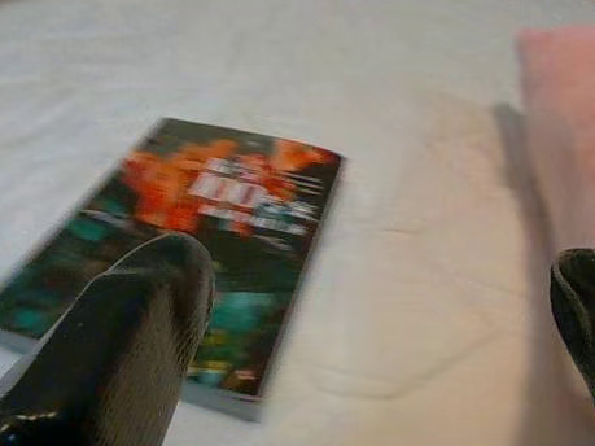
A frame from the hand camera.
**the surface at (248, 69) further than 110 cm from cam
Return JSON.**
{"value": false}

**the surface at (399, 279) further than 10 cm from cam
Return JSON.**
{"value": true}

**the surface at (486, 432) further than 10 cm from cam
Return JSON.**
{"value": true}

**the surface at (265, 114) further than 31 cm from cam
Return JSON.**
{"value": true}

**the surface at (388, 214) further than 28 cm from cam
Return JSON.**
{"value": true}

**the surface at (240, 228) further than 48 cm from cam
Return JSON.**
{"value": false}

